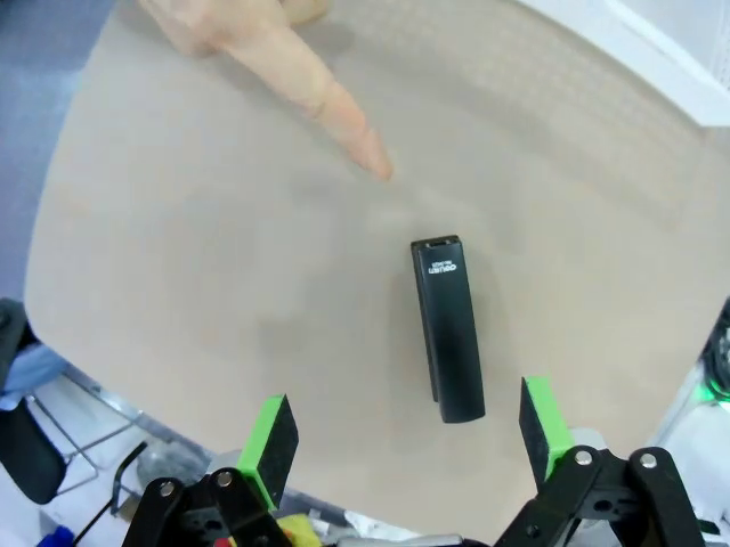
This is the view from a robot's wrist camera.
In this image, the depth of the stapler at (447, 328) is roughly 24.1 cm.
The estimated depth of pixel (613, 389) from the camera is 28.9 cm.
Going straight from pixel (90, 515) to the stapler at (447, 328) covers 237.9 cm.
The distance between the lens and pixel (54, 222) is 29.5 cm.
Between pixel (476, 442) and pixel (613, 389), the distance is 12.2 cm.
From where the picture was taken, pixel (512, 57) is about 25.0 cm away.
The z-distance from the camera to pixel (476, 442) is 30.5 cm.
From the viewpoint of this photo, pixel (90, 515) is 159.9 cm away.
